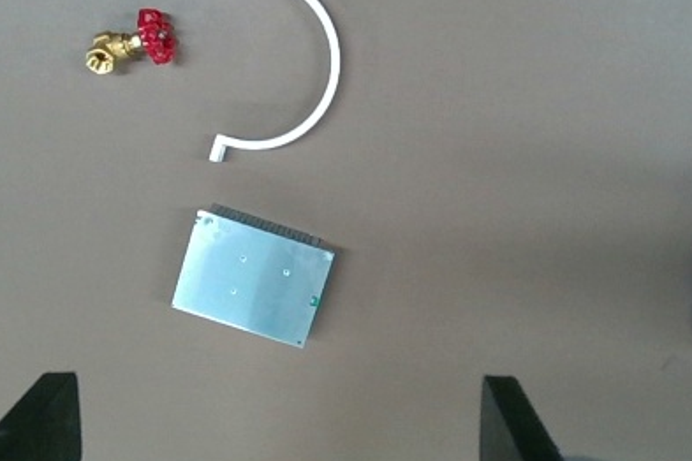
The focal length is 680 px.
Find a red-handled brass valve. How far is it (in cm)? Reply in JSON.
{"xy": [154, 37], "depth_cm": 59.2}
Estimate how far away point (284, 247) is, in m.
0.624
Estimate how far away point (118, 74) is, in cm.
64.4
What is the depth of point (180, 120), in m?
0.648
